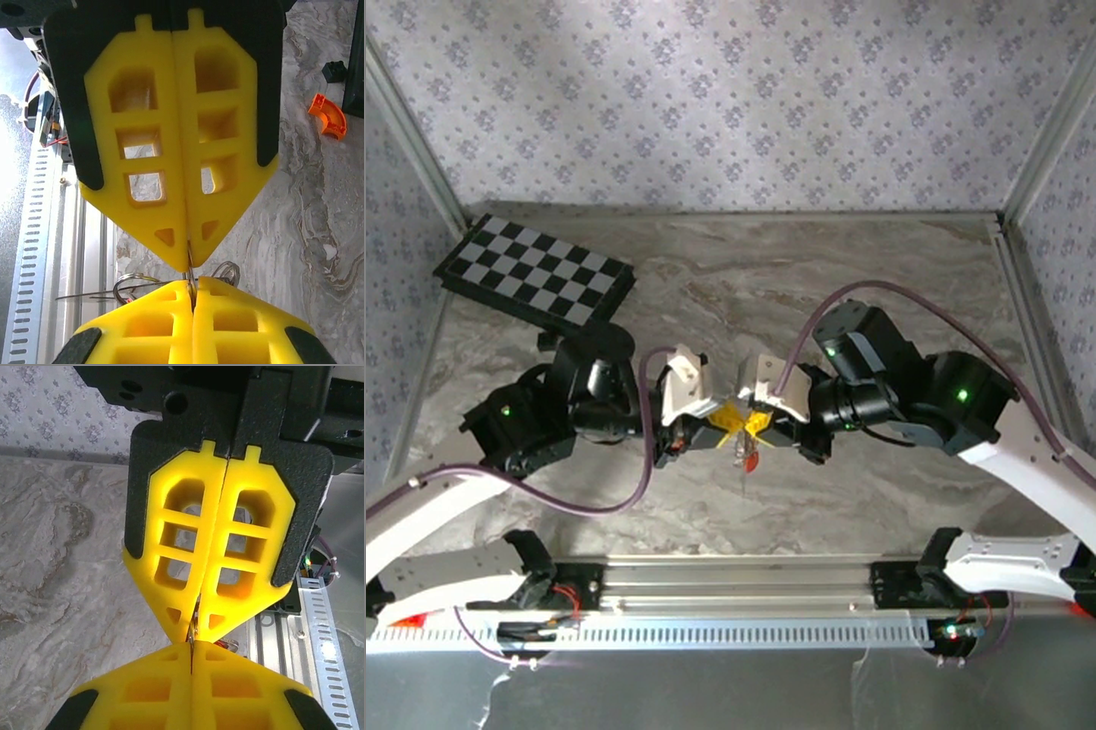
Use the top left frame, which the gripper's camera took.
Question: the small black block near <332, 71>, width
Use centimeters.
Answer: around 4.1 centimeters

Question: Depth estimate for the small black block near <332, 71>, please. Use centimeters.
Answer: around 52.4 centimeters

